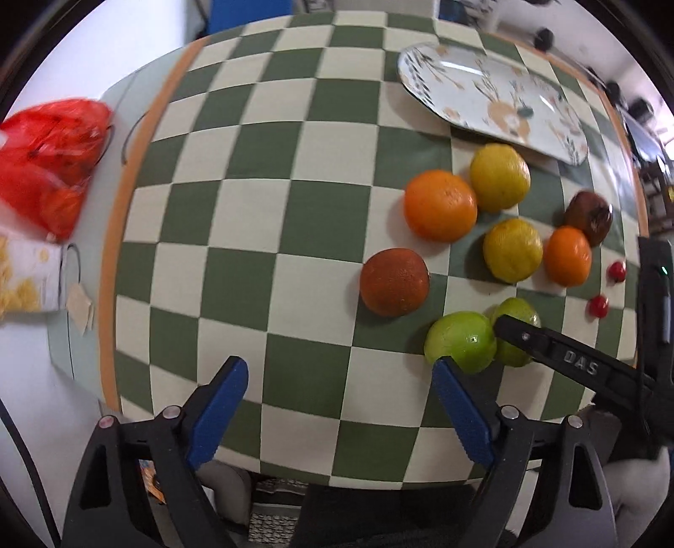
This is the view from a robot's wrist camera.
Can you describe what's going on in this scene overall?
Dark mechanical grippers with blue pads reach over a table covered in a green and cream checkered pattern. Several round fruits in green, yellow, orange and brown sit on the right side, near a decorated platter. A bright red plastic bag lies off to the left.
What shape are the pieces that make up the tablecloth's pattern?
Squares, like a checkerboard
Tell me how far into the scene pixel (351, 106) sits, measured from the camera. A rough figure will do.
0.23m
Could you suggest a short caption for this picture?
Robot grippers over a table of fruit
Taking pixel (480, 299) as the reference, how far behind it is pixel (171, 204) in depth? A rough figure will do.
0.04m
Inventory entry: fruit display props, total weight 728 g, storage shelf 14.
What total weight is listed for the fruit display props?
The listed total weight is 728 g.
Estimate the camera's range to the patterned plate at (493, 97). A rough figure will do.
0.21m
How far back from the lens is pixel (445, 288)? A rough figure will do.
0.22m
